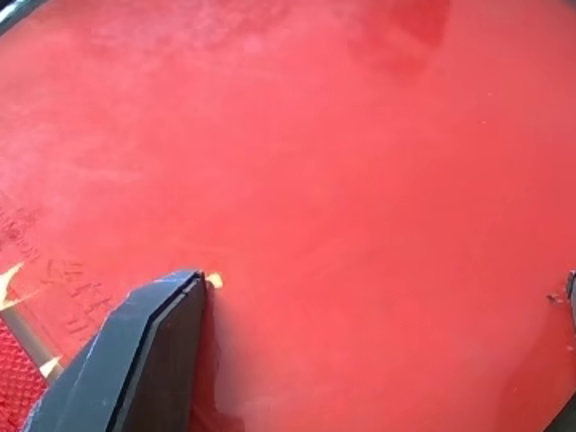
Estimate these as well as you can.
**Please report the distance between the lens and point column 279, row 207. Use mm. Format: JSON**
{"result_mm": 135}

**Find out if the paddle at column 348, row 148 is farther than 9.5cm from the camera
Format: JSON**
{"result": true}

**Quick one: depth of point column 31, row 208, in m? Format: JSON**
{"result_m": 0.138}

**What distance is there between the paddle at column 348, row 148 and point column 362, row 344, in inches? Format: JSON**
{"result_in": 1.8}

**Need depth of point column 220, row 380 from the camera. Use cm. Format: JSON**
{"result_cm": 11.9}

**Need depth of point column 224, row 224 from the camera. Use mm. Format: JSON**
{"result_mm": 134}

